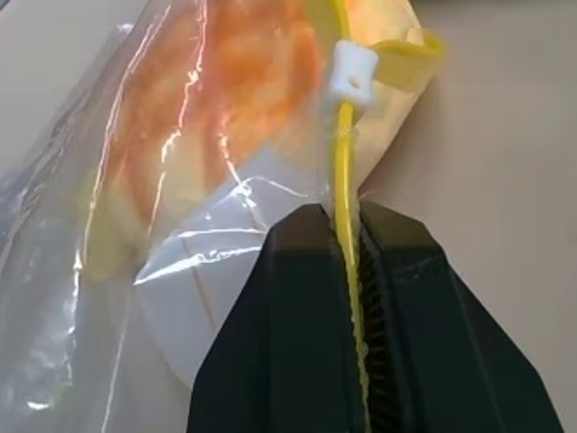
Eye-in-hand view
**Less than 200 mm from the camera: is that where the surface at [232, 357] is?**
Yes

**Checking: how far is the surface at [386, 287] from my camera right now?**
Approx. 74 mm

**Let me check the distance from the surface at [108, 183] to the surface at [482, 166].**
Approx. 89 mm

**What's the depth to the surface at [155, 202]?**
Approx. 155 mm

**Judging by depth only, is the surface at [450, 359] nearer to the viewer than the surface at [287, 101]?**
Yes

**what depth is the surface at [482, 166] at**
Approx. 151 mm

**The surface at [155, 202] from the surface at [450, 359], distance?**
Approx. 101 mm

